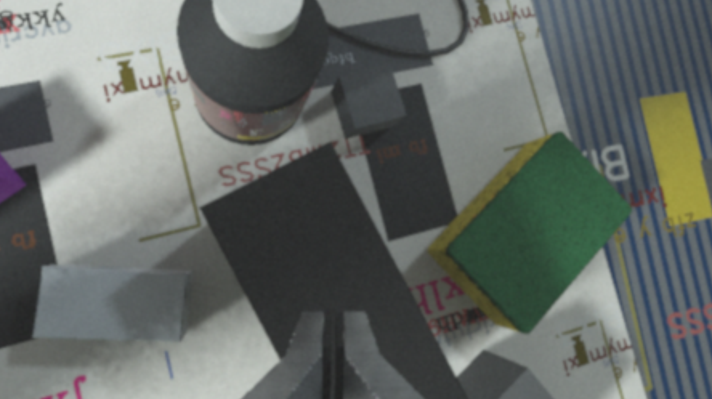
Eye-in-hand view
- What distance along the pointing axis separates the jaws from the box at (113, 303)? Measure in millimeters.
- Around 103 millimeters to go.
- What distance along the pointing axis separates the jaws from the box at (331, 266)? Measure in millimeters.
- Around 59 millimeters to go.
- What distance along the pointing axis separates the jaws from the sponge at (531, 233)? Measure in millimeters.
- Around 142 millimeters to go.
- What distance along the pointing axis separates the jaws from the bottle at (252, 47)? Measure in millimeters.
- Around 61 millimeters to go.
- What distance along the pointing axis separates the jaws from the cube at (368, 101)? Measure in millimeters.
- Around 151 millimeters to go.
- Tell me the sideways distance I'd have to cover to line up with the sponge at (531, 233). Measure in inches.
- Around 4.1 inches to the right.
